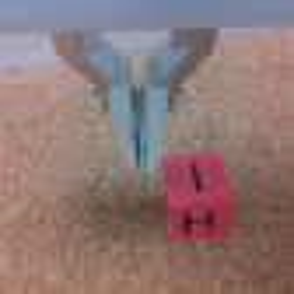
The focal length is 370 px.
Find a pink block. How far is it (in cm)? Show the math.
Location: (201, 194)
Edge pixels: (195, 156), (203, 236)
Apparent size = sqrt((203 - 195)^2 + (236 - 156)^2) = 80 px
Real size: about 4.5 cm
Depth = focal length * real size / apparent size = 370 * 4.5 / 80 = 20.8 cm
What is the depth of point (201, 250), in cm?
20.9
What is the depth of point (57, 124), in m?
0.281
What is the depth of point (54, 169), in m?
0.253
